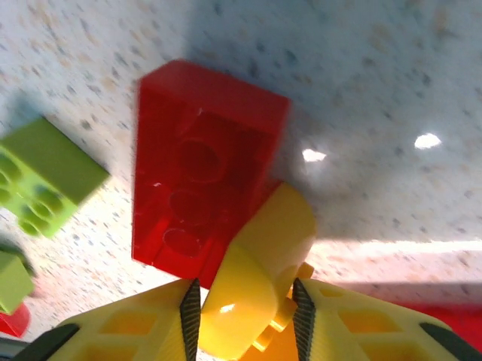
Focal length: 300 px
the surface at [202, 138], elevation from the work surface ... 0.8 inches
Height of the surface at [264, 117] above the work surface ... 0.6 inches
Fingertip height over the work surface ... 0.9 inches
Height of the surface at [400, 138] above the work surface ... 0.0 inches
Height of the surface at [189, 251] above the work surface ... 0.9 inches
